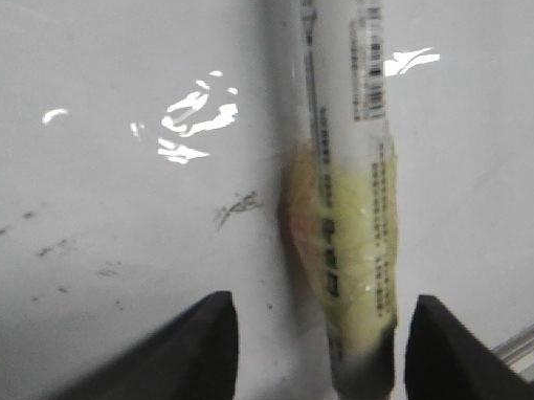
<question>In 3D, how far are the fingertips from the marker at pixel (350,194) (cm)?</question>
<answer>3.5 centimeters</answer>
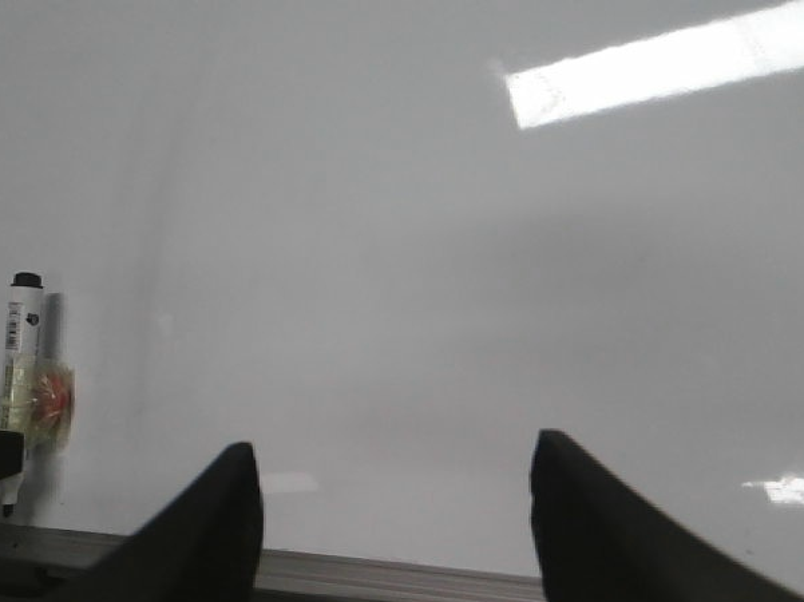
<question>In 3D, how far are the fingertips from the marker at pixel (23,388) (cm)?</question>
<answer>23.3 centimeters</answer>
